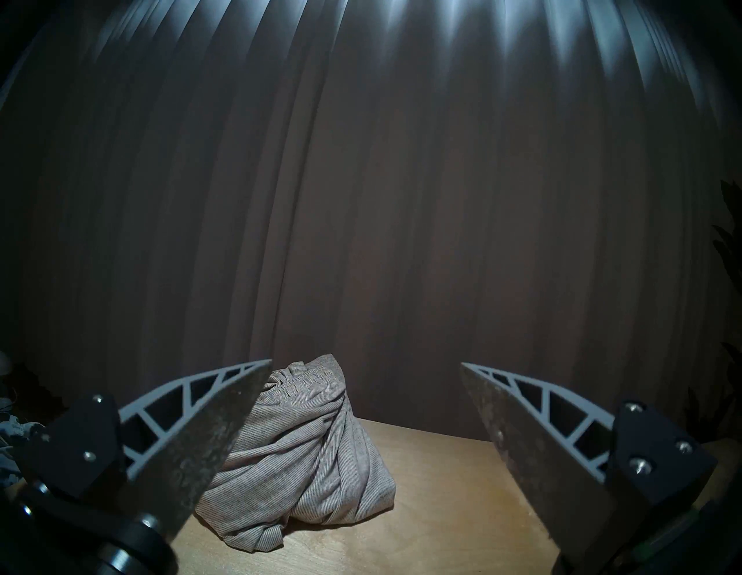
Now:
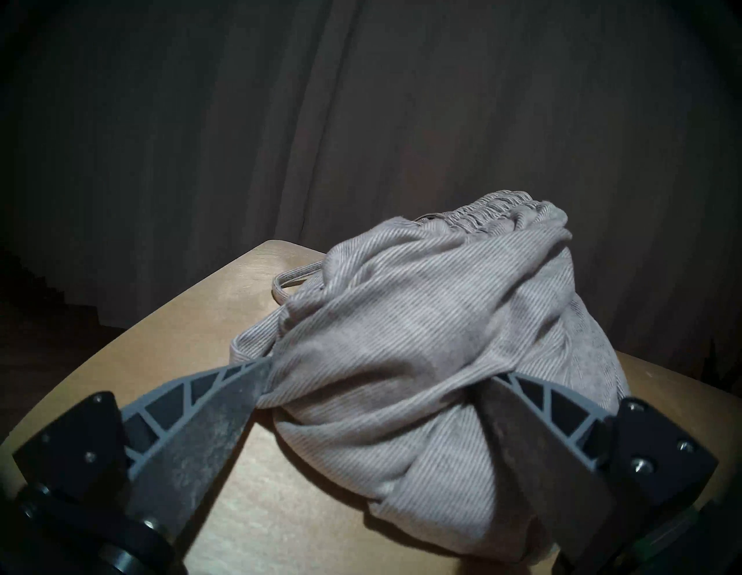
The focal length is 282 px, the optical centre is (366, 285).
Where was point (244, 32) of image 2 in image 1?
[219, 208]
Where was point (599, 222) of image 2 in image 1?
[530, 313]
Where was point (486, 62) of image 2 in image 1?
[398, 208]
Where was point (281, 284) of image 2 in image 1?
hidden
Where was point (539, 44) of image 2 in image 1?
[442, 180]
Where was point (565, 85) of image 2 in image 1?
[469, 208]
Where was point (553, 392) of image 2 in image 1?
on the gripper
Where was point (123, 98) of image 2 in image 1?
[128, 257]
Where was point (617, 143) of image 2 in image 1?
[528, 241]
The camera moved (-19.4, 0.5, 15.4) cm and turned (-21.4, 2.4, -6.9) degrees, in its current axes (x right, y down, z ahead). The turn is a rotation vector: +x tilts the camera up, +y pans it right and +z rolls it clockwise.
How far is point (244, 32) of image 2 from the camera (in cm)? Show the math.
In image 1: (219, 208)
Lens distortion: too large to triangulate
Depth ≈ 66.1 cm
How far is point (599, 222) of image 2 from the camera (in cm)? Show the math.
In image 1: (530, 313)
Lens distortion: too large to triangulate
Depth ≈ 77.8 cm
